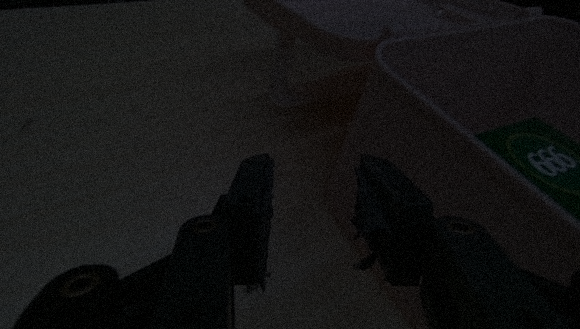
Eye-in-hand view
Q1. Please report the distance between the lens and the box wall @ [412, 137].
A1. 5.5 in

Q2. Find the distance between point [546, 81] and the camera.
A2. 10.0 in

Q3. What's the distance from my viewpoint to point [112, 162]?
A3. 9.2 in

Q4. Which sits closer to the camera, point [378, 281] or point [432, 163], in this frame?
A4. point [432, 163]

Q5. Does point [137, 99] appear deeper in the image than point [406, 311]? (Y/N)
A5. Y

